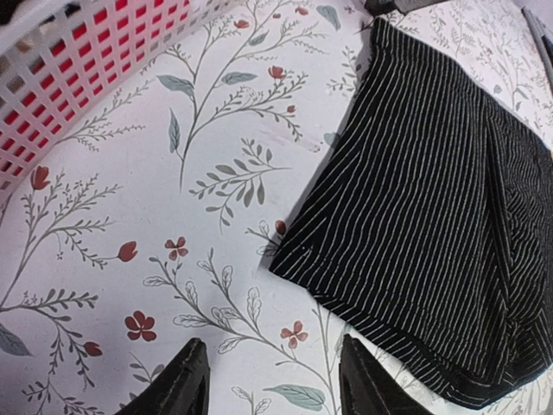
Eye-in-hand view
To line the gripper up with the white lattice basket at (58, 69), it needs to move 8.9 cm left.
Right now, the black pin-striped garment at (419, 238) is 12.1 cm from the gripper tips.
In tool coordinates, the vertical delta from the gripper's pointing axis to the white lattice basket at (58, 69) is 9.8 cm up.
